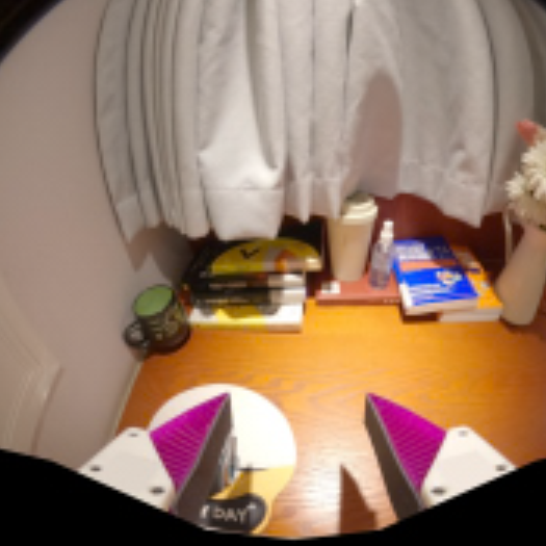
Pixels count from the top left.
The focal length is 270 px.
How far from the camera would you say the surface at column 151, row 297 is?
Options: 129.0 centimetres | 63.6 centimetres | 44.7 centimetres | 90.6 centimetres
44.7 centimetres
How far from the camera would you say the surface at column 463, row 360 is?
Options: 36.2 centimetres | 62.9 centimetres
36.2 centimetres
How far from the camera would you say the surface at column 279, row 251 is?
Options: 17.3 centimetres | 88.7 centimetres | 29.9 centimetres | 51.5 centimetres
51.5 centimetres
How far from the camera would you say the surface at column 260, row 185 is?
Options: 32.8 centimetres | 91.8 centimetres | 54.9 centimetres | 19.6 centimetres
32.8 centimetres
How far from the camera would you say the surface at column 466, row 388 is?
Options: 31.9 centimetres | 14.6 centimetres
31.9 centimetres
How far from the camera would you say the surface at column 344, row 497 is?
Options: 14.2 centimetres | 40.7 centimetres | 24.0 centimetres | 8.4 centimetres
24.0 centimetres
